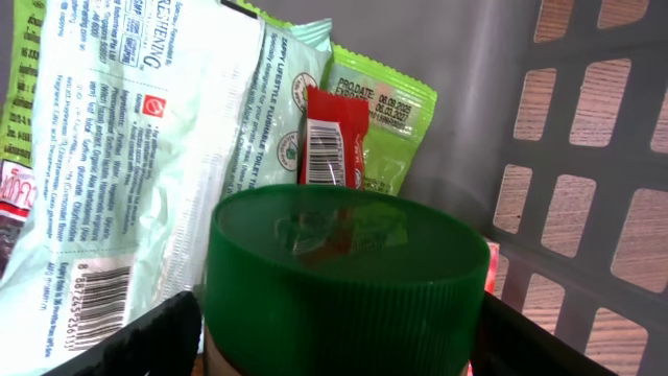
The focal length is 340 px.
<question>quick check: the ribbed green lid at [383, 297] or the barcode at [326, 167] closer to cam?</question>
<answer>the ribbed green lid</answer>
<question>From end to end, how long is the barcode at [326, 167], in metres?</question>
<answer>0.021 metres</answer>
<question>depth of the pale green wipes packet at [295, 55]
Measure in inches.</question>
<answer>4.2 inches</answer>
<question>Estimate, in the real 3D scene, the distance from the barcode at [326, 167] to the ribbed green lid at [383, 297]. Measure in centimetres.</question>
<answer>6.1 centimetres</answer>
